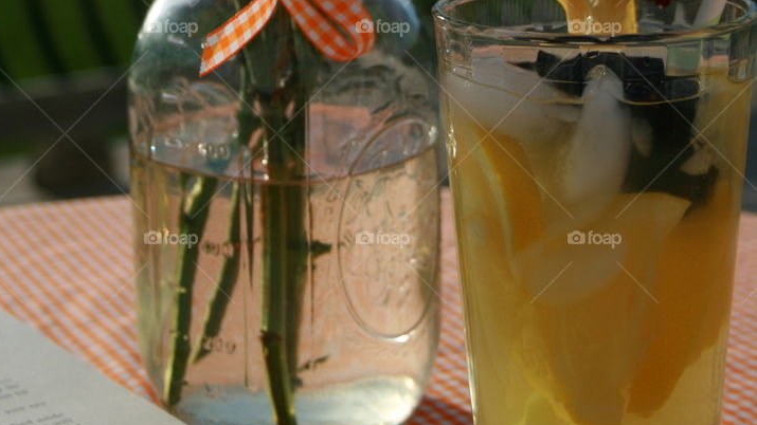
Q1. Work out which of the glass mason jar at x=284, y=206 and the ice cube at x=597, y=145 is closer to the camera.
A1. The ice cube

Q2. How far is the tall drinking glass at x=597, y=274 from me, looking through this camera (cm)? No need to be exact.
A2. 51 centimeters

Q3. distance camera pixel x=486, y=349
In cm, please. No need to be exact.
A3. 54 centimeters

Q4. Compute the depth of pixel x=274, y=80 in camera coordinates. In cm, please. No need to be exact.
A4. 60 centimeters

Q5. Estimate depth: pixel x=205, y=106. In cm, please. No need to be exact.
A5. 61 centimeters

